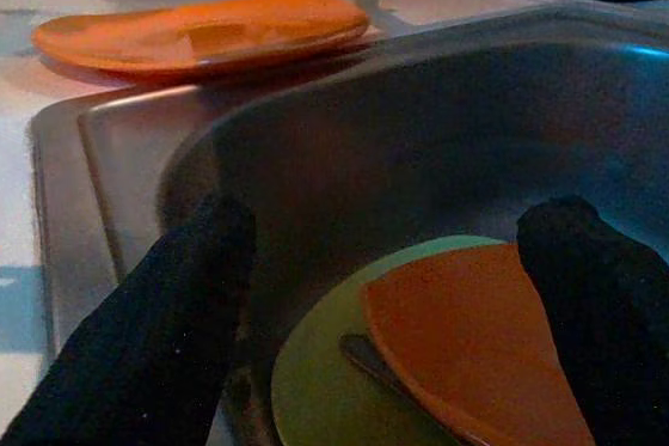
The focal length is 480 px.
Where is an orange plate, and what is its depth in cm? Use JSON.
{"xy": [206, 28], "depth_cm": 38.0}
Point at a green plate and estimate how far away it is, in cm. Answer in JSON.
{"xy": [343, 404], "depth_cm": 27.6}
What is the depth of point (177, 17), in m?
0.394
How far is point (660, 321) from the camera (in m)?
0.064
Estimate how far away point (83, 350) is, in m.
0.060
